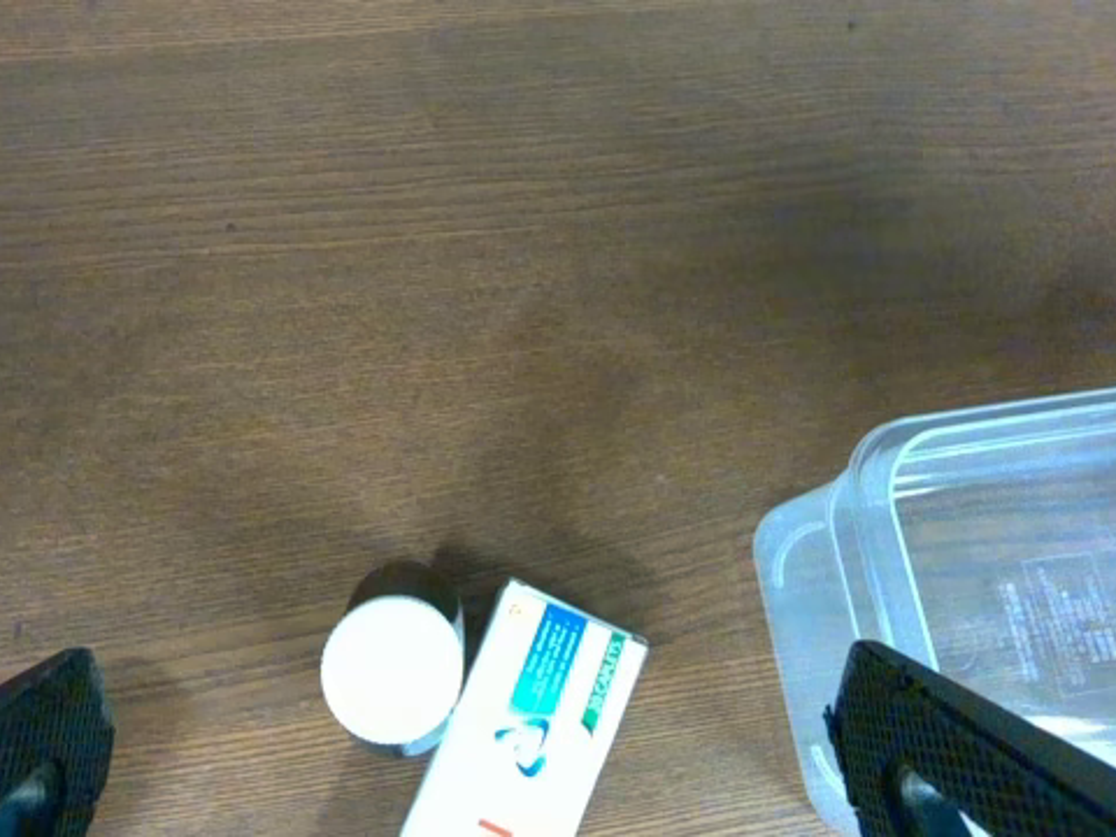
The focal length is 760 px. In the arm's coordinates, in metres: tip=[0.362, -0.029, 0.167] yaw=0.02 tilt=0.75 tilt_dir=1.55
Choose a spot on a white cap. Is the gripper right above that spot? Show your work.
White cap: at (391, 654)
Spot straight below the gripper: (461, 671)
Gap right in the picture ≈ -0.014 m
Gap up in the picture ≈ 0.003 m
Picture right, in the arm's axes = (cos(yaw), sin(yaw)) = (cos(0.02), sin(0.02)) = (1.000, 0.020)
Picture up, in the arm's axes = (-sin(yaw), cos(yaw)) = (-0.020, 1.000)
Move = gap right · picture right + gap up · picture up = -0.014 · (1.000, 0.020) + 0.003 · (-0.020, 1.000) = (-0.014, 0.003) m
Target = tip + move = (0.362, -0.029) + (-0.014, 0.003) = (0.348, -0.026) m
Length of the move = √((-0.014)² + 0.003²) = 0.014 m
Lined up (within 0.02 m)? 0.014 < 0.02, so yes
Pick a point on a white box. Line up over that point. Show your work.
White box: at (535, 719)
Spot straight below the gripper: (461, 671)
Gap right in the picture ≈ 0.026 m
Gap up in the picture ≈ -0.017 m
Picture right, in the arm's axes = (cos(yaw), sin(yaw)) = (cos(0.02), sin(0.02)) = (1.000, 0.020)
Picture up, in the arm's axes = (-sin(yaw), cos(yaw)) = (-0.020, 1.000)
Move = gap right · picture right + gap up · picture up = 0.026 · (1.000, 0.020) + (-0.017) · (-0.020, 1.000) = (0.026, -0.016) m
Target = tip + move = (0.362, -0.029) + (0.026, -0.016) = (0.388, -0.045) m
Length of the move = √(0.026² + (-0.016)²) = 0.031 m
Lined up before the move (within 0.02 m)? 0.031 ≥ 0.02, so no
